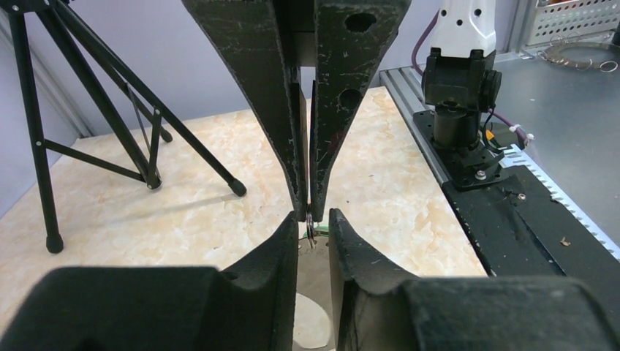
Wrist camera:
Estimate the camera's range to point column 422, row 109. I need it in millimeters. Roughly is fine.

579

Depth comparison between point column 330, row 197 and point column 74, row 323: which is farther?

point column 330, row 197

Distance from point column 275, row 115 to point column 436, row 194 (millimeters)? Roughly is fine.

354

